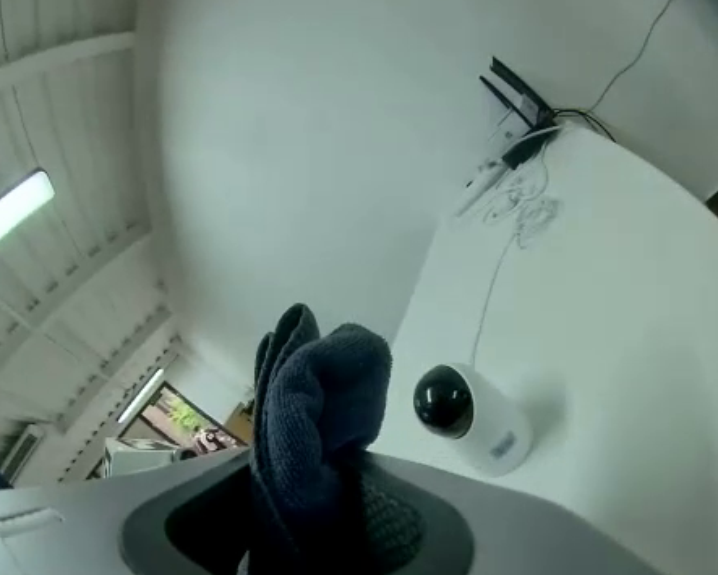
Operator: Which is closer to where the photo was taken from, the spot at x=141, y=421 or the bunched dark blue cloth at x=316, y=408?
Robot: The bunched dark blue cloth at x=316, y=408.
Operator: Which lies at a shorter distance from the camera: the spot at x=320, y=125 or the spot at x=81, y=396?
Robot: The spot at x=320, y=125.
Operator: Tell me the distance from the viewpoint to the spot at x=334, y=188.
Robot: 1166 millimetres.
